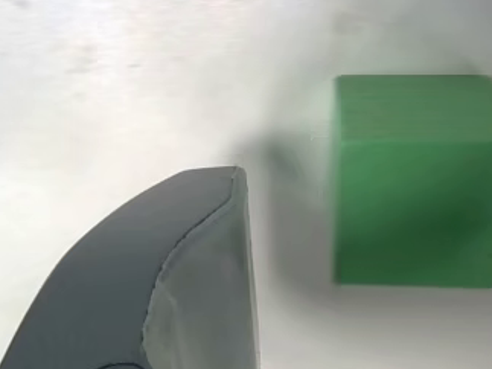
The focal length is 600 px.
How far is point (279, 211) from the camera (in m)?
0.184
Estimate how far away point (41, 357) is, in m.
0.078
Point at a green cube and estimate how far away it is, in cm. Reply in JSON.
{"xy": [434, 150], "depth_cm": 12.3}
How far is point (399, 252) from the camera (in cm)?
13.7
